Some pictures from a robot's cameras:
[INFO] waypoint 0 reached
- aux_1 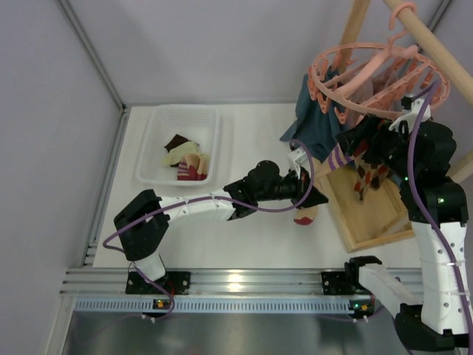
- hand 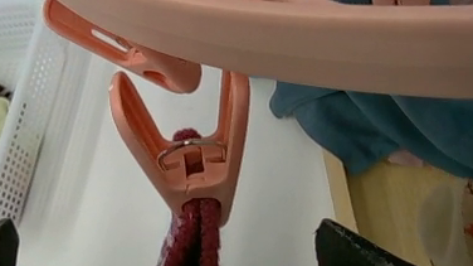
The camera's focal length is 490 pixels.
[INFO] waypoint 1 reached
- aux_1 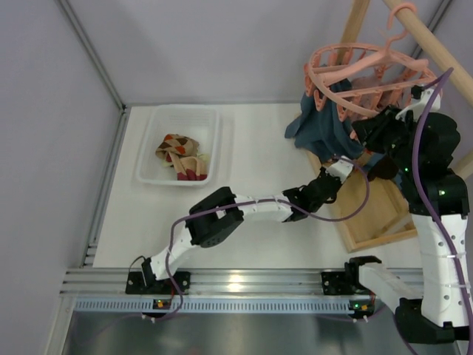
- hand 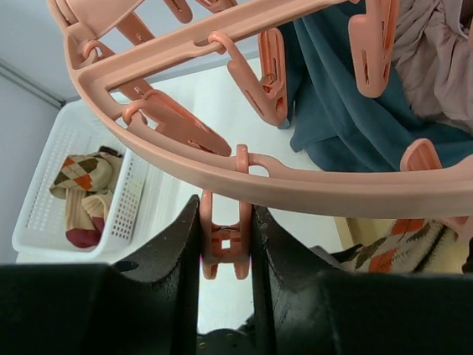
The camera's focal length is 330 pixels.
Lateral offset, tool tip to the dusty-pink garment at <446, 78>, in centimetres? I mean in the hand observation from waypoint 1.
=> 22.9 cm to the right
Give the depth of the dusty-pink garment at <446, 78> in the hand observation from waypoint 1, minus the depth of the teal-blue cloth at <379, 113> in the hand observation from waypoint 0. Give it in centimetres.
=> -8.1 cm
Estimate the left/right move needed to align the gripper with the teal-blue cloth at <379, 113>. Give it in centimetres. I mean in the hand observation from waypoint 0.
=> 18.1 cm to the right
